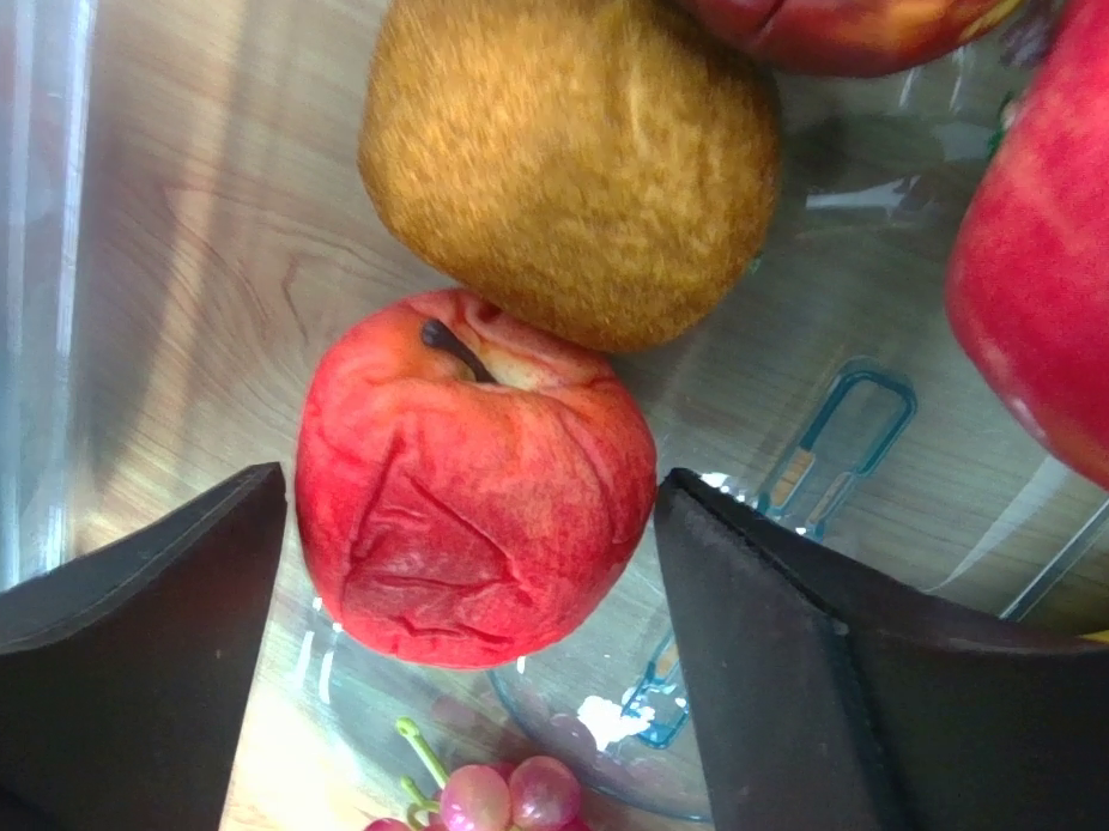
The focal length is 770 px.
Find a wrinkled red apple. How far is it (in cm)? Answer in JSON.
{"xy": [476, 481], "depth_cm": 11.6}
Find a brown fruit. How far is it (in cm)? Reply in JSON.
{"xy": [567, 149], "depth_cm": 10.5}
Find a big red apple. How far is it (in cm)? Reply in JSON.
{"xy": [1106, 256], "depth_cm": 7.2}
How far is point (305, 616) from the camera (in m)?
0.232
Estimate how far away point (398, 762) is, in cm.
24.2
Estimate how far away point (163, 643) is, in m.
0.094
